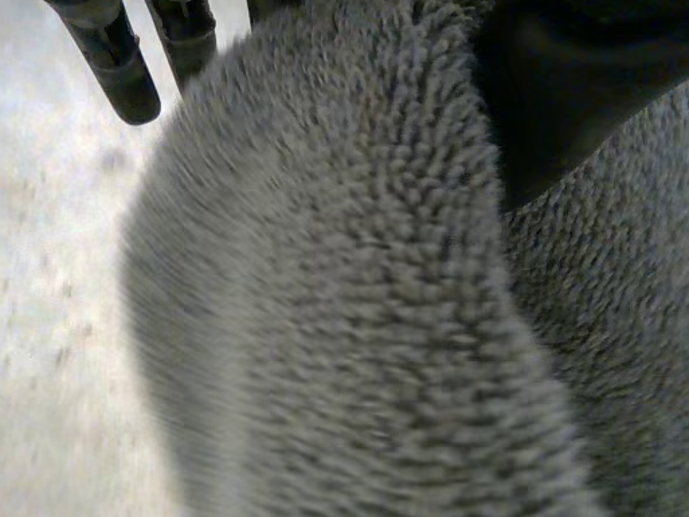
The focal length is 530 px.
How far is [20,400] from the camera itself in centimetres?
53.8

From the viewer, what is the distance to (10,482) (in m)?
0.517

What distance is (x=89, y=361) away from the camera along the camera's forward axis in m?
0.549

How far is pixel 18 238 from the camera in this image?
0.582 m

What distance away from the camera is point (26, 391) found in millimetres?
541

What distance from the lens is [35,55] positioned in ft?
2.105

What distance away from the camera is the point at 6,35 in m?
0.648

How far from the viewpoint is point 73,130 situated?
24.31 inches

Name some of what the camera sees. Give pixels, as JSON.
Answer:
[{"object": "towel", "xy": [370, 335]}]

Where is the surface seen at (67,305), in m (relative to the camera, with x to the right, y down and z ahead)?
(-0.294, 0.050, 0.565)
